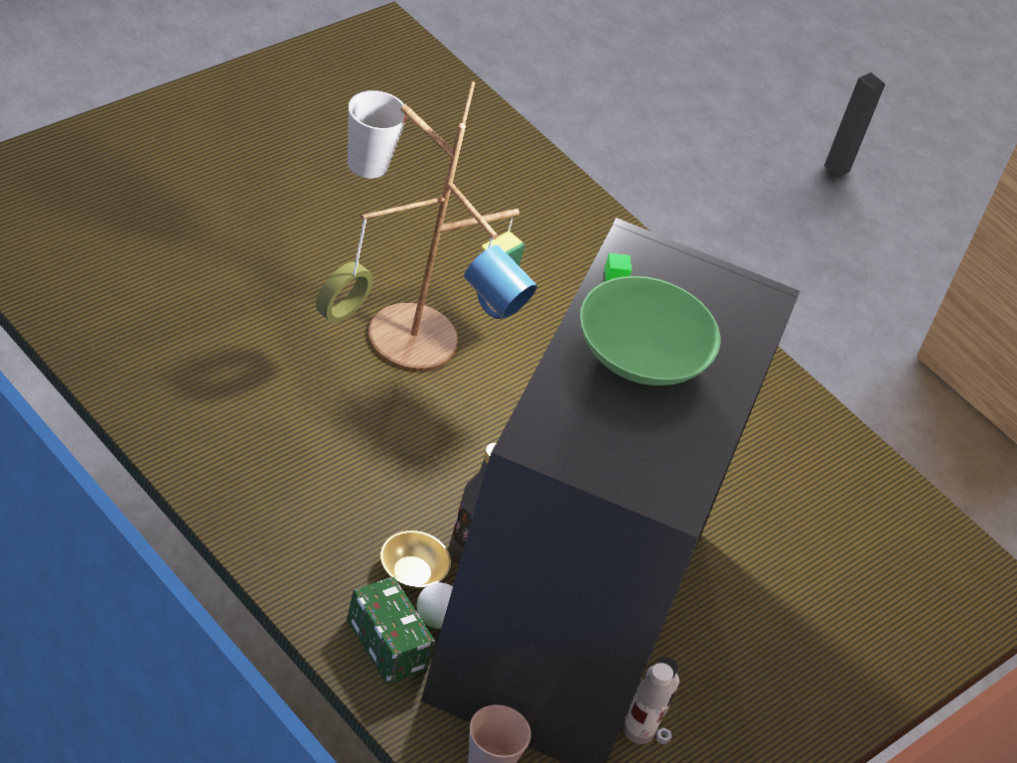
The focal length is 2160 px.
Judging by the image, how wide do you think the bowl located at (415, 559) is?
roughly 0.09 meters

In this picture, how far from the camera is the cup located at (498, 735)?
roughly 3.00 meters

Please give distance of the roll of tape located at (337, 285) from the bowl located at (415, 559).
roughly 0.43 meters

